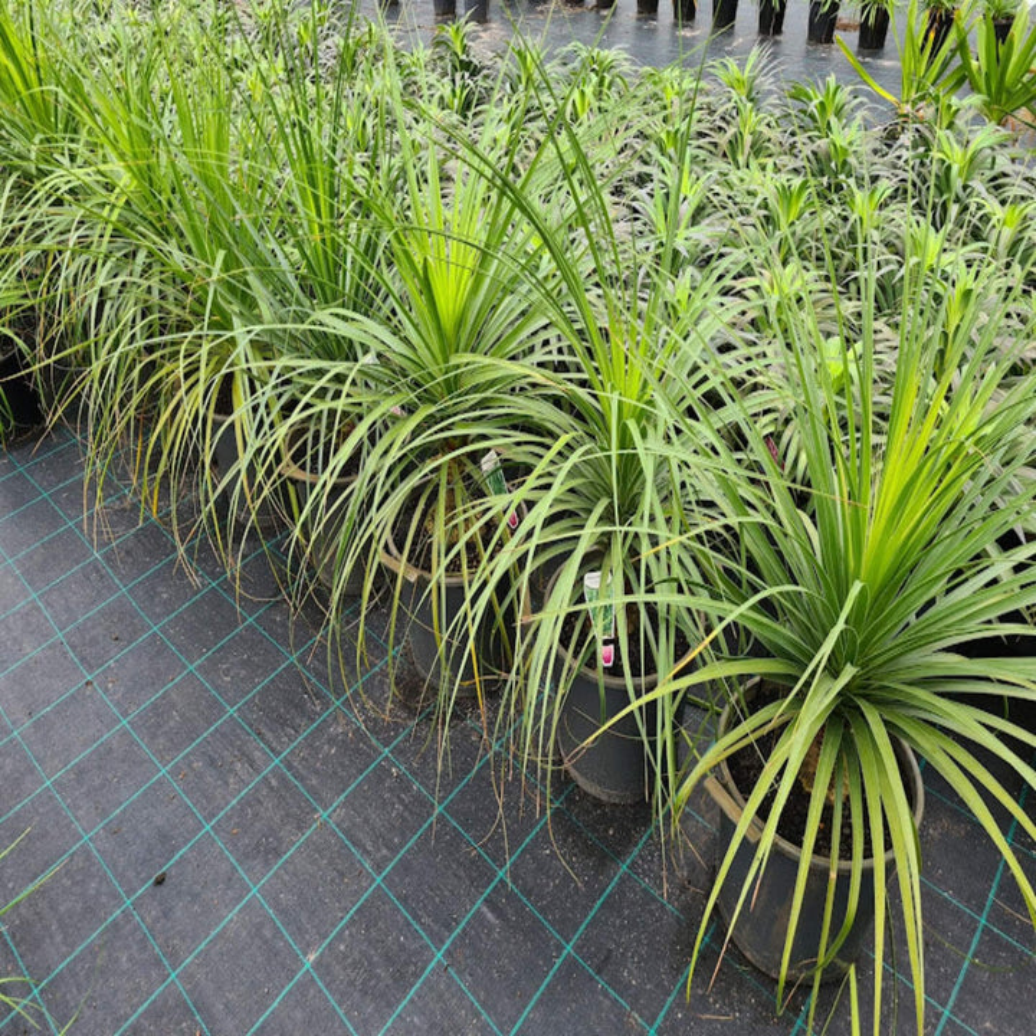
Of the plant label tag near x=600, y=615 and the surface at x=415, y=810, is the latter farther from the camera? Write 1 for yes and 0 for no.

1

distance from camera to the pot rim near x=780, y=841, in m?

About 1.189 meters from the camera.

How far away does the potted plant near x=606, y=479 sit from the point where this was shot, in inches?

52.5 inches or so.

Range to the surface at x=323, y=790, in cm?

Maybe 156.1 centimeters.

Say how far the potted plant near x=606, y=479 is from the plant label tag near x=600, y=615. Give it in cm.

Somewhere around 18.3 centimeters.

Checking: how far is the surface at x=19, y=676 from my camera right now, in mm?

About 1717 millimeters from the camera.

